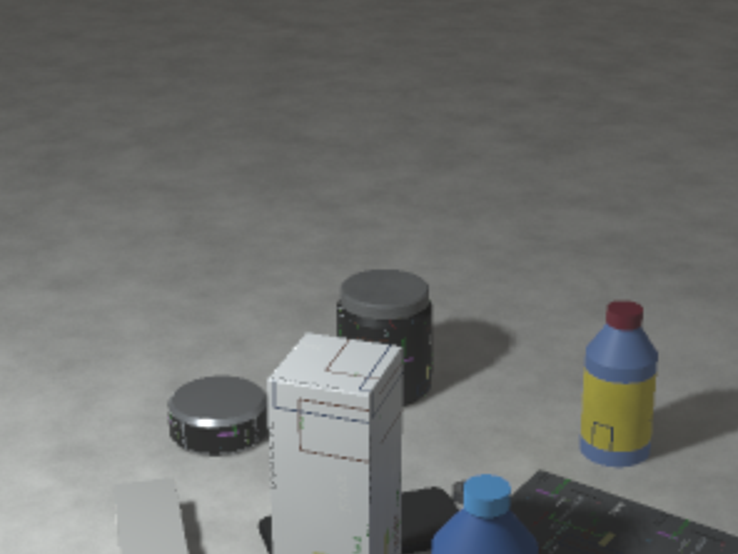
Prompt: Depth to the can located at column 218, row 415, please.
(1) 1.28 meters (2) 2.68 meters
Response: 1

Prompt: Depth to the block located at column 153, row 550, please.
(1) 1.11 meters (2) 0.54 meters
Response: 1

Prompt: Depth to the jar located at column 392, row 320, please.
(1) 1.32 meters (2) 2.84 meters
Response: 1

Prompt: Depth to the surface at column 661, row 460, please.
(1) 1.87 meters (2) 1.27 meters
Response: 2

